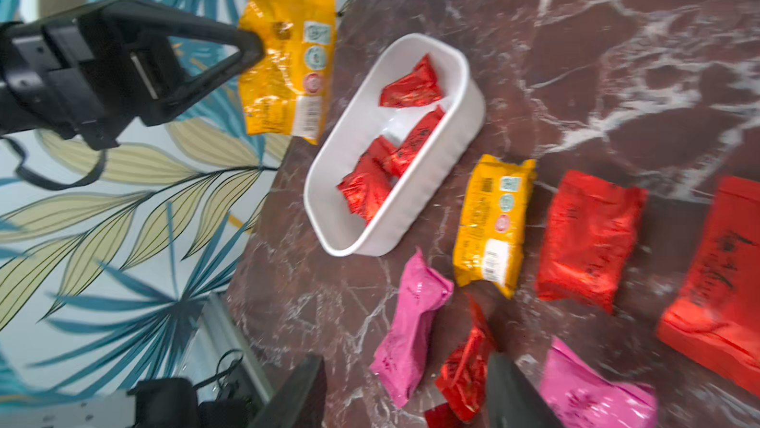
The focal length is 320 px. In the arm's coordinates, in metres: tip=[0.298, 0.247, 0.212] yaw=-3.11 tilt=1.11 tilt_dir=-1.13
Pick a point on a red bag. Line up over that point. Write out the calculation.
Red bag: pixel (738, 321)
Where the gripper would land: (556, 376)
Offset right in the picture ≈ 0.093 m
Offset up in the picture ≈ 0.027 m
Picture right, in the arm's axes = (cos(yaw), sin(yaw)) = (cos(-3.11), sin(-3.11)) = (-1.000, -0.032)
Picture up, in the arm's axes = (-sin(yaw), cos(yaw)) = (0.032, -1.000)
Move = offset right × picture right + offset up × picture up = 0.093 × (-1.000, -0.032) + 0.027 × (0.032, -1.000) = (-0.092, -0.030) m
New position = tip + move = (0.298, 0.247) + (-0.092, -0.030) = (0.206, 0.217) m
Length of the move = √((-0.092)² + (-0.030)²) = 0.097 m
Lined up to begin with (within 0.02 m)? 0.097 ≥ 0.02, so no
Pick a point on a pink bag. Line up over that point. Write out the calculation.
Pink bag: pixel (399, 361)
Where the gripper would land: (556, 376)
Offset right in the picture ≈ -0.142 m
Offset up in the picture ≈ 0.011 m
Picture right, in the arm's axes = (cos(yaw), sin(yaw)) = (cos(-3.11), sin(-3.11)) = (-1.000, -0.032)
Picture up, in the arm's axes = (-sin(yaw), cos(yaw)) = (0.032, -1.000)
Move = offset right × picture right + offset up × picture up = -0.142 × (-1.000, -0.032) + 0.011 × (0.032, -1.000) = (0.142, -0.006) m
New position = tip + move = (0.298, 0.247) + (0.142, -0.006) = (0.440, 0.241) m
Length of the move = √(0.142² + (-0.006)²) = 0.142 m
Lined up to begin with (within 0.02 m)? 0.142 ≥ 0.02, so no
